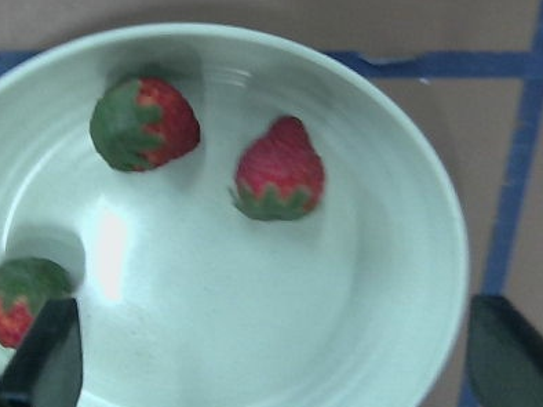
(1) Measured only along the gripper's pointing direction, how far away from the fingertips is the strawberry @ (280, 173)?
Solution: 4.8 centimeters.
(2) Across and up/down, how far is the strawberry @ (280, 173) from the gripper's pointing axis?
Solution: 0.4 centimeters right / 2.5 centimeters up.
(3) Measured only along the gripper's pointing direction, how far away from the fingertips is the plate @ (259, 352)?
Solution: 8.0 centimeters.
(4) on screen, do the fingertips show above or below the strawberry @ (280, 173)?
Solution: Below.
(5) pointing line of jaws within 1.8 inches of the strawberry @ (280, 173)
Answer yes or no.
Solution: Yes.
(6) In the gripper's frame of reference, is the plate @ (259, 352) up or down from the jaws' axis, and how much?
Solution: 5.2 centimeters down.
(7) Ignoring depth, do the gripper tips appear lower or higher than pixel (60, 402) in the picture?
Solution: Higher.
